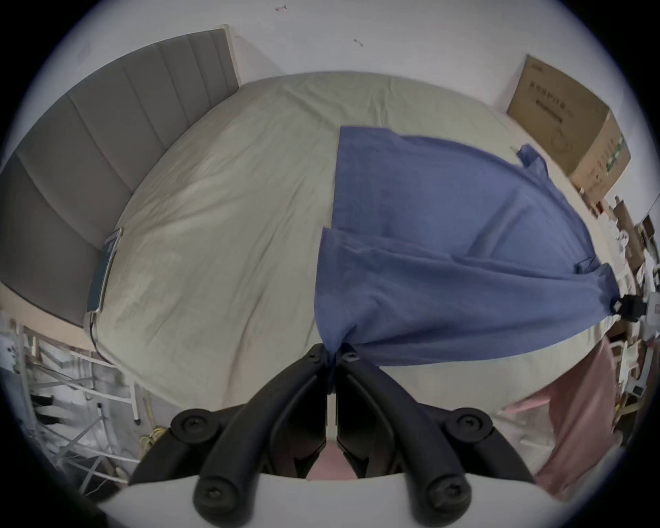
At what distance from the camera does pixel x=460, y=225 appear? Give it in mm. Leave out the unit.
196

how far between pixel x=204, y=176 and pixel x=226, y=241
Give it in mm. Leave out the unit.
166

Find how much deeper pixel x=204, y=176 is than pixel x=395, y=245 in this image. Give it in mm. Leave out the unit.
84

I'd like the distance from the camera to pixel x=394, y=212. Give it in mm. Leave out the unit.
209

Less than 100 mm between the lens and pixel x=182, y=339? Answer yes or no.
No.

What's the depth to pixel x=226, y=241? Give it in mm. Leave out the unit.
204

